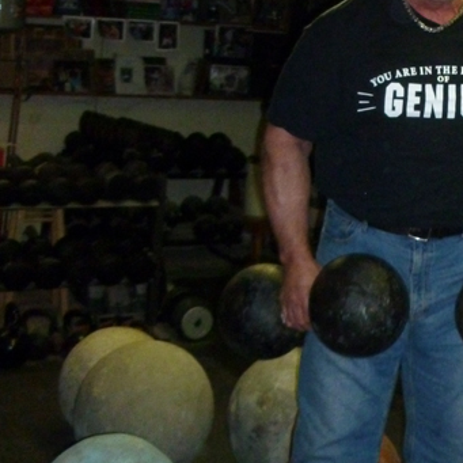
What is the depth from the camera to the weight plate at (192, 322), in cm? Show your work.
Edges: (192, 297), (192, 341)
Actual span across the line of sight ≈ 24.4 cm
Span in the image = 341 - 297 = 44 px
Focal length ≈ 970 px
Depth = focal length · actual span / span in the image = 970 · 24.4 / 44 = 537.9 cm
